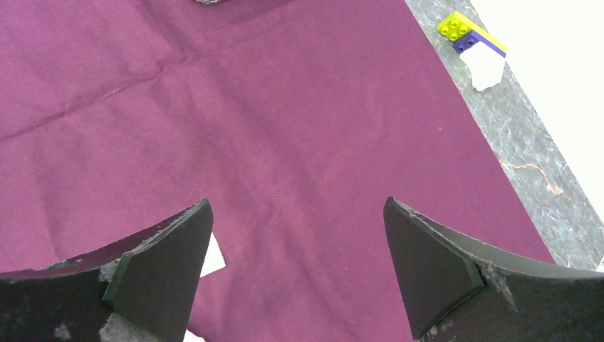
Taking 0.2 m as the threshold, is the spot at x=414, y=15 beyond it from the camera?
Yes.
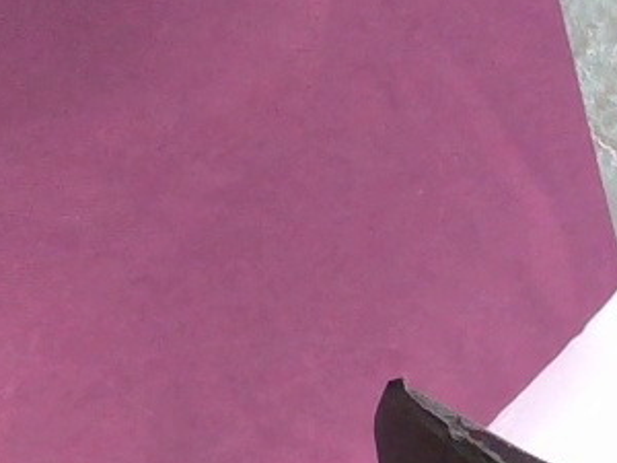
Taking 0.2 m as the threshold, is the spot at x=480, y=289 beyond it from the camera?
Yes.
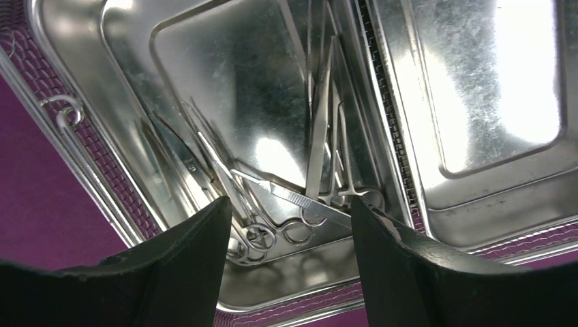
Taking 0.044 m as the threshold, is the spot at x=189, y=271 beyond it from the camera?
Yes.
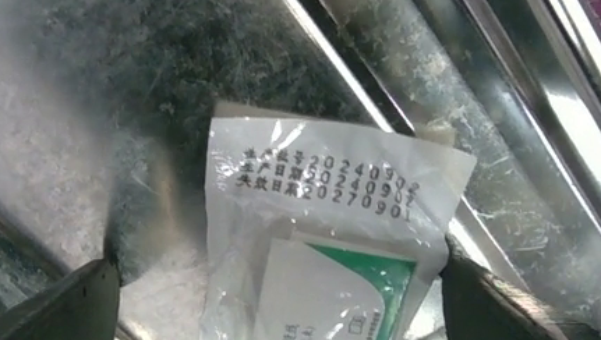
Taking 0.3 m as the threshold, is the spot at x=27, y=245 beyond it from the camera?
No.
